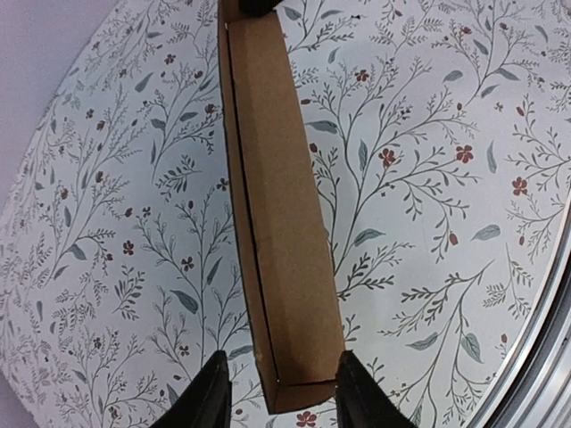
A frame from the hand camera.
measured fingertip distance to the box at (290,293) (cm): 3.5
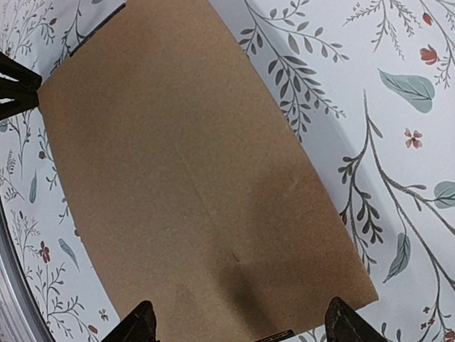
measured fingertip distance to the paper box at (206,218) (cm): 4.4
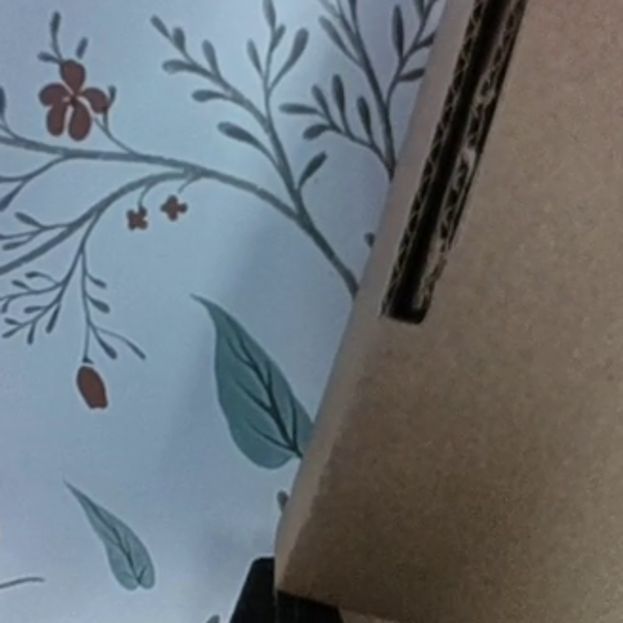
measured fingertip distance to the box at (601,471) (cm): 5.2
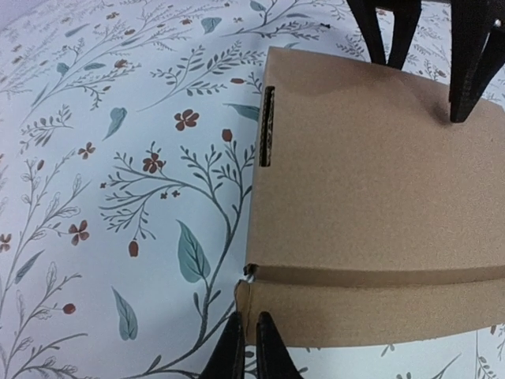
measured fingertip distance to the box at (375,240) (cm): 6.0
